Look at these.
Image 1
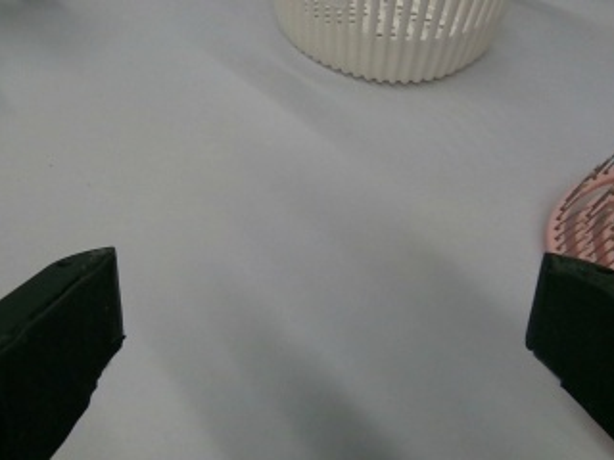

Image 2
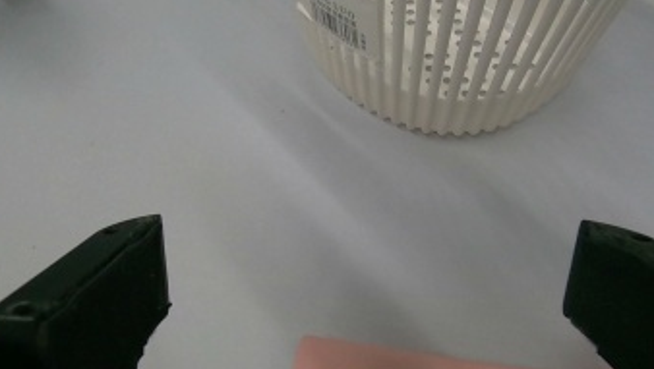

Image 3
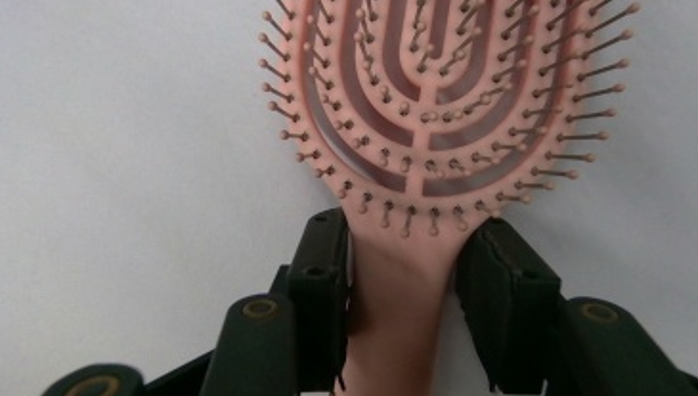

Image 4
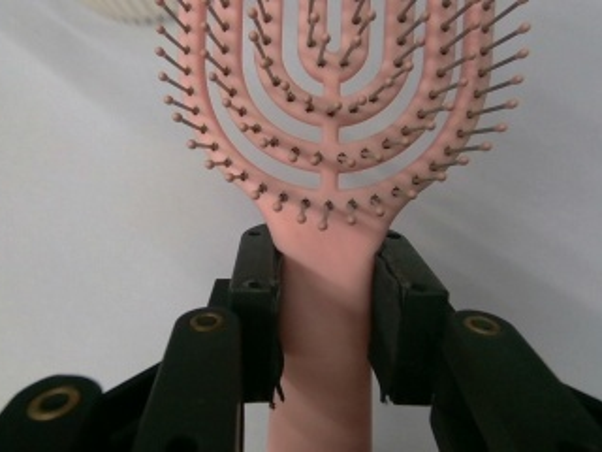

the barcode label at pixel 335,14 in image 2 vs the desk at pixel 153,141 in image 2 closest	barcode label
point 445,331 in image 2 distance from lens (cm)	16.2
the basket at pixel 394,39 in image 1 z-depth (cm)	22.3
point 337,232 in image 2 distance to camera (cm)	18.6
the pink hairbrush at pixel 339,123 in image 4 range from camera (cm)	7.9
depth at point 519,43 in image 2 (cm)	14.3
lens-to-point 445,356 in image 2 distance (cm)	15.8
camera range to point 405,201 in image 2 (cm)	18.9
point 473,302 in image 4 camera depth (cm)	16.3
